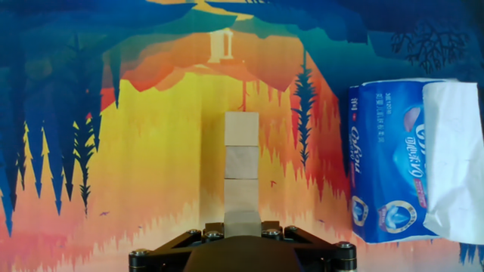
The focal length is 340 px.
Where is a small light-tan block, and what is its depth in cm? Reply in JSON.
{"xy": [240, 189], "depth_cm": 29.5}
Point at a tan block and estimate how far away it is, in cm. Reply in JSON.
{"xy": [240, 121], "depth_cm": 29.3}
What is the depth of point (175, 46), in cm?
31.2
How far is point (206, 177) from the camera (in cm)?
32.2
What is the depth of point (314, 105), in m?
0.327
